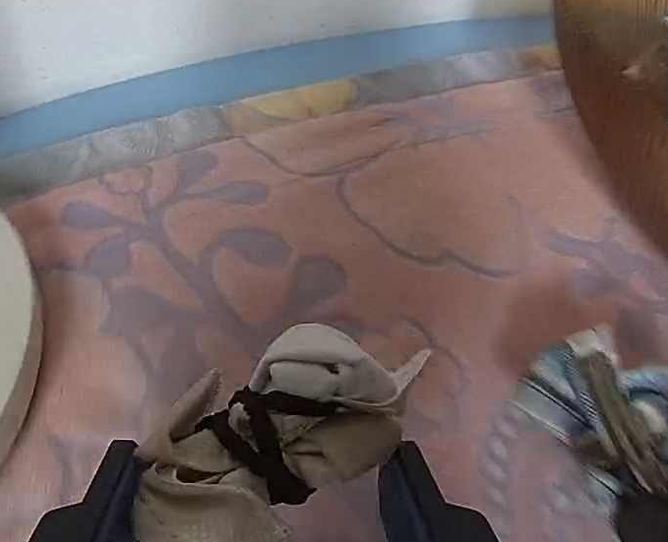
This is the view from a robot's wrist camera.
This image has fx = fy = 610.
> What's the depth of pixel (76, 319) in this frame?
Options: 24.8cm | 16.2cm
16.2cm
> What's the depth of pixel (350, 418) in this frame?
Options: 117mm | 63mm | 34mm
117mm
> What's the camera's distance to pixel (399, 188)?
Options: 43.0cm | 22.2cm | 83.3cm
22.2cm
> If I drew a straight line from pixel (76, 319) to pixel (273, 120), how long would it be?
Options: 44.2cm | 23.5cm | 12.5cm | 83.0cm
12.5cm
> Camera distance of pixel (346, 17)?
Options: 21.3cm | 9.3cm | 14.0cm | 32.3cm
32.3cm
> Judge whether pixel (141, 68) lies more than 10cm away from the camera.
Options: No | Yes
Yes
